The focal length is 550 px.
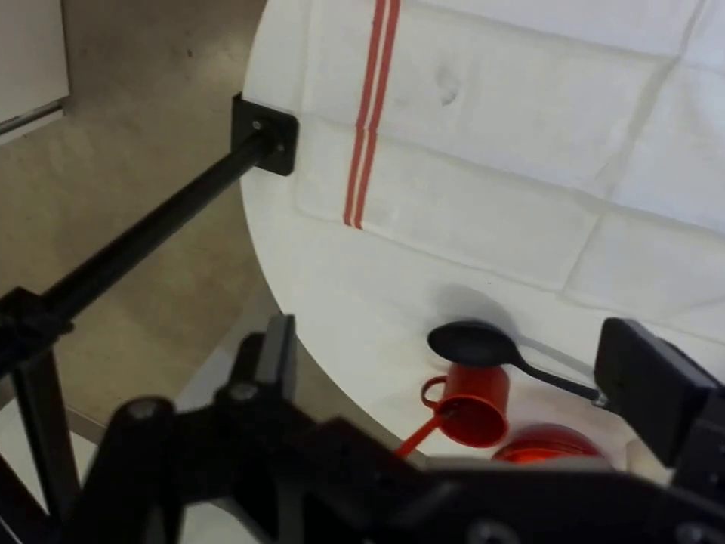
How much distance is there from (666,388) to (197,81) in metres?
1.67

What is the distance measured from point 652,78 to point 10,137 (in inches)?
69.88

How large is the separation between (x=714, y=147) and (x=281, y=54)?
0.44 meters

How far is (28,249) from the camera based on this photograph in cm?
230.3

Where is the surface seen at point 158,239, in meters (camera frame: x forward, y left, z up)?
(0.466, 0.173, 0.028)

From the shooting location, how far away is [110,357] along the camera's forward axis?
8.253ft

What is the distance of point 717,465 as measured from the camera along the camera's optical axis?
9.0 cm

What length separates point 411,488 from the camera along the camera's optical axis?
8.3cm

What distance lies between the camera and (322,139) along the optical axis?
2.136 feet

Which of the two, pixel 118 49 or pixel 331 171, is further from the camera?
pixel 118 49

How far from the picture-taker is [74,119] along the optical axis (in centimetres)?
183.0

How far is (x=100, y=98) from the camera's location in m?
1.74

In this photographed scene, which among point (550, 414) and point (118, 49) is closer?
point (550, 414)

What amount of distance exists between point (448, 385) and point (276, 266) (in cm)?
28.8

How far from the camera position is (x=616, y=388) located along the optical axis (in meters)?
0.15

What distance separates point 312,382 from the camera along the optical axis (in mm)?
2078

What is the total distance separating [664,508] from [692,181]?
54.6cm

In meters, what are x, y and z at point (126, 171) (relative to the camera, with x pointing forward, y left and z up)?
(1.871, 0.809, 0.346)

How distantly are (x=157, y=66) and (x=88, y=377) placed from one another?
1.71 metres

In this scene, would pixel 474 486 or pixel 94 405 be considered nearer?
pixel 474 486

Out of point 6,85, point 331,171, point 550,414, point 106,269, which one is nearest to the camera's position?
point 106,269

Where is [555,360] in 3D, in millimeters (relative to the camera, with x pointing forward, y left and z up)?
(700, -240, -110)

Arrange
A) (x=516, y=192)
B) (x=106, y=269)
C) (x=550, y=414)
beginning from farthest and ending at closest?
(x=550, y=414), (x=516, y=192), (x=106, y=269)
